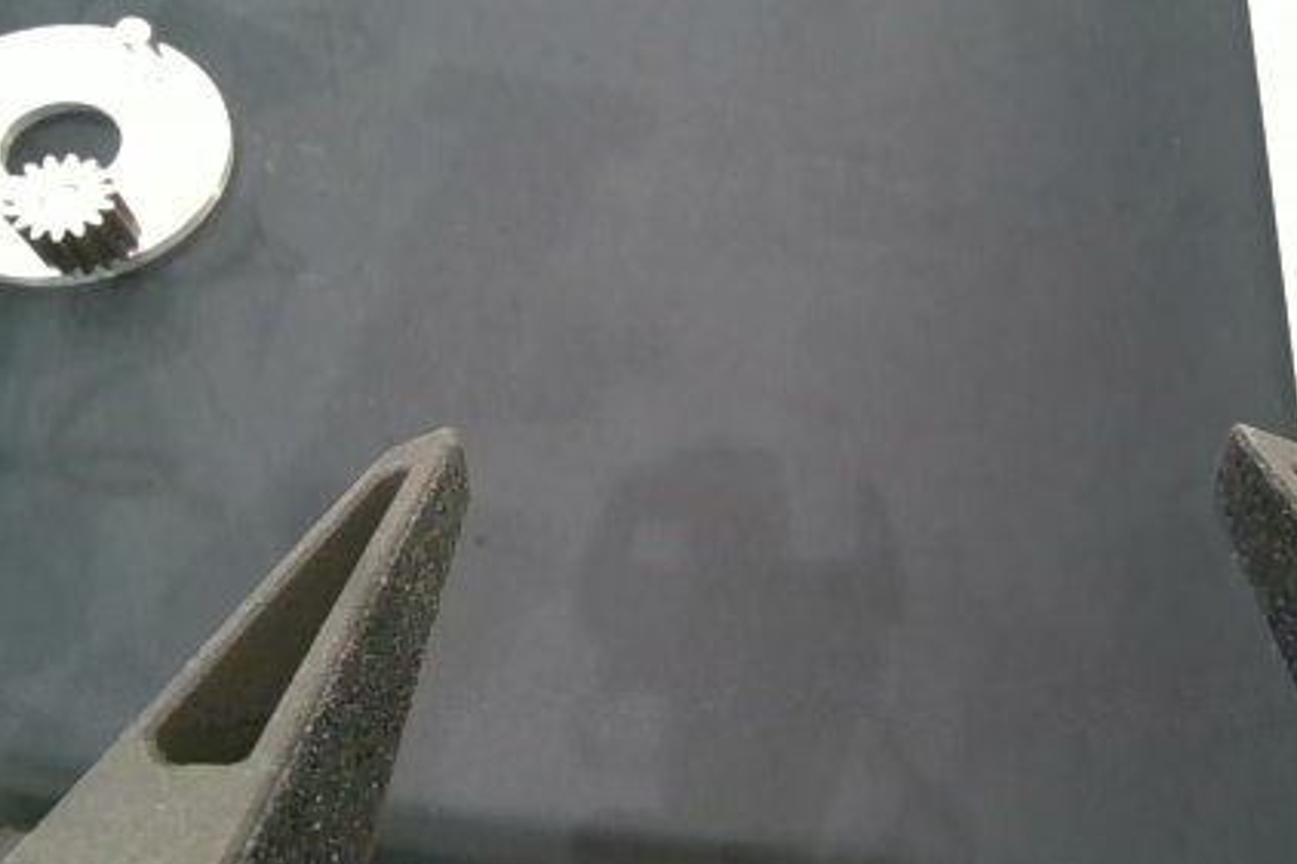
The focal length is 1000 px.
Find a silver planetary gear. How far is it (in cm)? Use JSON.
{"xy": [66, 210], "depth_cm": 39.2}
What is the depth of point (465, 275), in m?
0.44
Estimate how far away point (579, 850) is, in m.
0.37
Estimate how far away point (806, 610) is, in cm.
40.8
